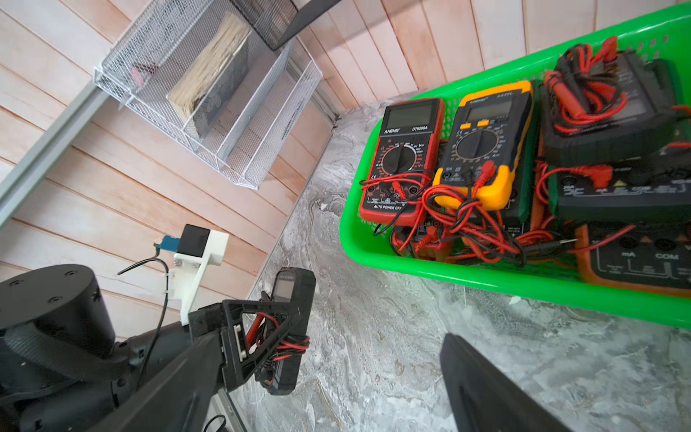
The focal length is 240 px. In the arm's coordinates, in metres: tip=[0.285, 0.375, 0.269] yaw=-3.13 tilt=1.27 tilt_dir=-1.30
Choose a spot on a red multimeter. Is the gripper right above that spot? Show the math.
Red multimeter: pixel (414, 119)
Where the gripper would land: (490, 404)
Error right in the image: about 0.043 m (measured parallel to the ground, though from here the point appears left of the landing spot)
Error up in the image: about 0.303 m
Image right, in the arm's axes = (cos(yaw), sin(yaw)) = (cos(-3.13), sin(-3.13)) = (-1.000, -0.012)
Image up, in the arm's axes = (-sin(yaw), cos(yaw)) = (0.012, -1.000)
Move = error right * image right + error up * image up = 0.043 * (-1.000, -0.012) + 0.303 * (0.012, -1.000) = (-0.039, -0.304) m
Target = tip + move = (0.285, 0.375) + (-0.039, -0.304) = (0.246, 0.071) m
Length of the move = sqrt((-0.039)^2 + (-0.304)^2) = 0.306 m
Lined up (within 0.02 m)? 0.306 >= 0.02, so no
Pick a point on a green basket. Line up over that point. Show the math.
Green basket: pixel (543, 287)
Where the gripper would land: (490, 404)
Error right in the image: about 0.082 m
Error up in the image: about 0.059 m
Image right, in the arm's axes = (cos(yaw), sin(yaw)) = (cos(-3.13), sin(-3.13)) = (-1.000, -0.012)
Image up, in the arm's axes = (-sin(yaw), cos(yaw)) = (0.012, -1.000)
Move = error right * image right + error up * image up = 0.082 * (-1.000, -0.012) + 0.059 * (0.012, -1.000) = (-0.081, -0.060) m
Target = tip + move = (0.285, 0.375) + (-0.081, -0.060) = (0.204, 0.315) m
Length of the move = sqrt((-0.081)^2 + (-0.060)^2) = 0.101 m
Already lined up (within 0.02 m)? 0.101 >= 0.02, so no
